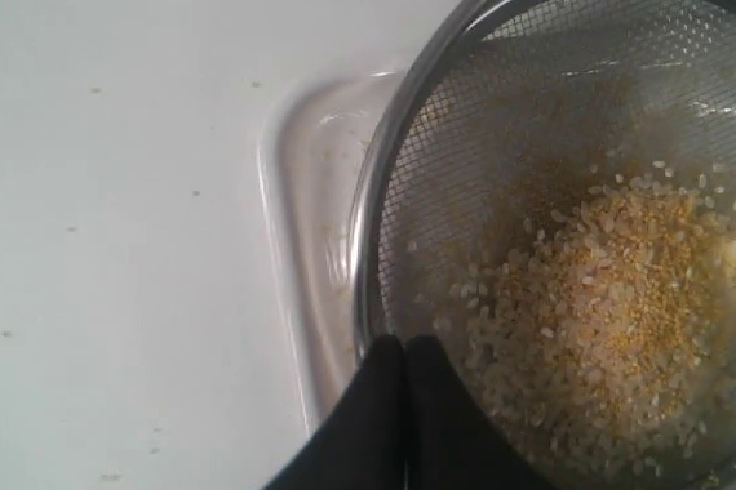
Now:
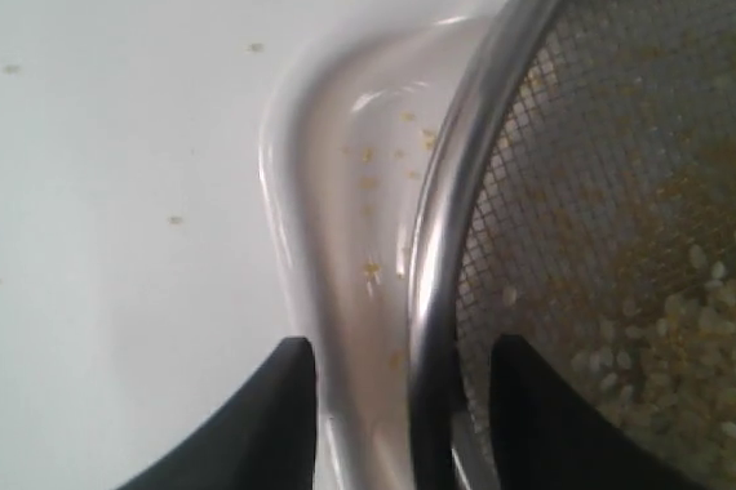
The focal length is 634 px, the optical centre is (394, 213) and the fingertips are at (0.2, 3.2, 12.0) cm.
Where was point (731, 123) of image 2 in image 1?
[554, 147]
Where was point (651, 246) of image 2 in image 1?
[502, 220]
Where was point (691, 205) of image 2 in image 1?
[528, 196]
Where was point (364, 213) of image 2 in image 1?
[322, 194]
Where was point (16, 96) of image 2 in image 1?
[96, 108]
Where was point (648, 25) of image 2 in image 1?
[498, 82]
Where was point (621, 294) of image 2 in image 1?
[482, 248]
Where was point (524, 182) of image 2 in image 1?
[423, 174]
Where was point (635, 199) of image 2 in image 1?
[495, 191]
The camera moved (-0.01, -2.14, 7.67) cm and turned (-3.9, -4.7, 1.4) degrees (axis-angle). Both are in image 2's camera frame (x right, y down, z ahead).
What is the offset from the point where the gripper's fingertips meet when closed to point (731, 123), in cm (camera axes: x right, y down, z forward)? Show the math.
Match in image 1: (554, 147)
Lens distortion: small
With the camera's turn undone = (554, 147) rotated by (3.9, 4.7, -1.4) degrees = (610, 96)
Disparity in x = 610 - 731 = -121 px
Pixels from centre = 610 - 394 = 216 px
Depth = (focal length · move right - pixels from centre · move ahead) / disparity = (634 · (-0.01) - 216 · 7.67) / (-121) = (-6.34 - 1656.72) / (-121) = -1663.06 / (-121) = 13.7 cm
Right of the camera = (x - centre x) · depth / focal length = (731 - 394) · 13.7 / 634 = 7.3 cm
Down from the camera = (y - centre y) · depth / focal length = (123 - 213) · 13.7 / 634 = -1.9 cm
From the fingertips = (right, down, depth) - fingertips = (7.3, -1.9, 13.7) - (0.2, 3.2, 12.0) = (7.1, -5.1, 1.7) cm
Between the fingers? no
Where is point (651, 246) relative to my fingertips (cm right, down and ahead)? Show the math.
Match in image 1: (502, 220)
Lens distortion: small
With the camera's turn undone = (502, 220) rotated by (3.9, 4.7, -1.4) degrees = (556, 173)
Disparity in x = 556 - 651 = -95 px
Pixels from centre = 556 - 394 = 162 px
Depth = (focal length · move right - pixels from centre · move ahead) / disparity = (634 · (-0.01) - 162 · 7.67) / (-95) = (-6.34 - 1242.54) / (-95) = -1248.88 / (-95) = 13.1 cm
Right of the camera = (x - centre x) · depth / focal length = (651 - 394) · 13.1 / 634 = 5.3 cm
Down from the camera = (y - centre y) · depth / focal length = (246 - 213) · 13.1 / 634 = 0.7 cm
From the fingertips = (right, down, depth) - fingertips = (5.3, 0.7, 13.1) - (0.2, 3.2, 12.0) = (5.1, -2.5, 1.1) cm
Between the fingers? no
